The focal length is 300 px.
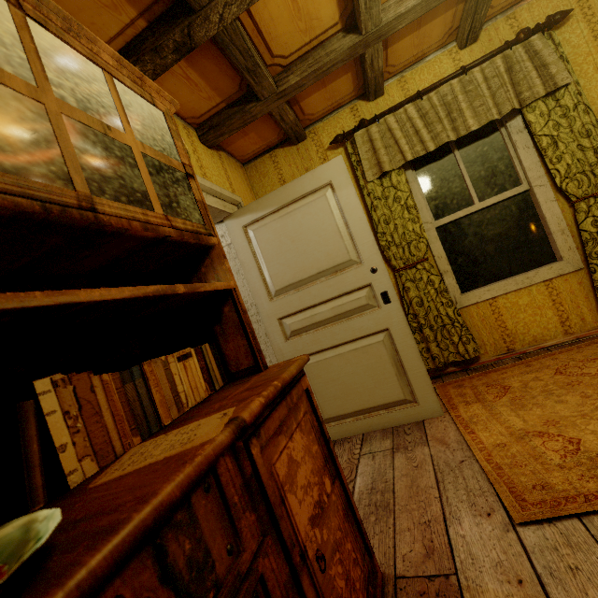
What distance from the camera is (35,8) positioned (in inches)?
31.7

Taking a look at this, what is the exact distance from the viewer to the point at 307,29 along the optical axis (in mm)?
2066

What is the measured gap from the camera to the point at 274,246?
249 cm

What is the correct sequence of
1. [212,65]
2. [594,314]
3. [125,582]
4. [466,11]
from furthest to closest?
[594,314]
[466,11]
[212,65]
[125,582]

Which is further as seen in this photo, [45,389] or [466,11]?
[466,11]

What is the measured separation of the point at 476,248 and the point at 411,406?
5.54 ft

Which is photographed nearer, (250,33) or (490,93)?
(250,33)

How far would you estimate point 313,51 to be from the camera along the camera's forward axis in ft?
7.40

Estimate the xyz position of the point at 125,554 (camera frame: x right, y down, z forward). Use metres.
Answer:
(-0.23, 0.33, 0.39)

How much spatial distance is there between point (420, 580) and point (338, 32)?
3208 millimetres

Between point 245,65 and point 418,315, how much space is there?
2459 millimetres

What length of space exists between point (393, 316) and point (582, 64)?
2.65 meters

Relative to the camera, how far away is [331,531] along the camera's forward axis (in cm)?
98

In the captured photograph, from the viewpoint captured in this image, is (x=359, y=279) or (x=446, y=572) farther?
(x=359, y=279)

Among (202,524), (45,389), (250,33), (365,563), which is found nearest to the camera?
(202,524)

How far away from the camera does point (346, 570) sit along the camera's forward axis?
3.19ft

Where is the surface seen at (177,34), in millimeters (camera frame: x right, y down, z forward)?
(-673, -1461, 1649)

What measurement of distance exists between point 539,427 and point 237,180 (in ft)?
10.3

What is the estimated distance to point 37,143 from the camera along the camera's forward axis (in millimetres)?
681

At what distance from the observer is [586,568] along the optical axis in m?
0.99

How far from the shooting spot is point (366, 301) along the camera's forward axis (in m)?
2.30

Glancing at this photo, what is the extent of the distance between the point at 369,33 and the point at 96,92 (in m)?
2.09

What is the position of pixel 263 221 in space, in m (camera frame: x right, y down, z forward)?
(-0.29, -0.65, 2.51)
